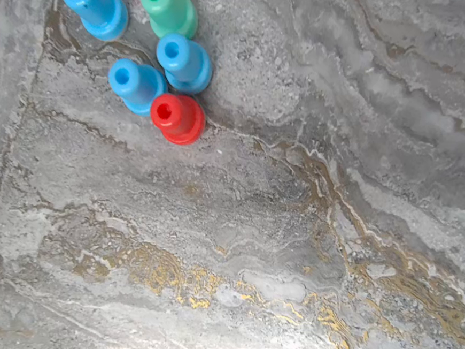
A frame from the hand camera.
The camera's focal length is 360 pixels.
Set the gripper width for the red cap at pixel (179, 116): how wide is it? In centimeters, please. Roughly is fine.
I'd estimate 3 centimeters.

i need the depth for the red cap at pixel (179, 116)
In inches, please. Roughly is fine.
7 inches, roughly.

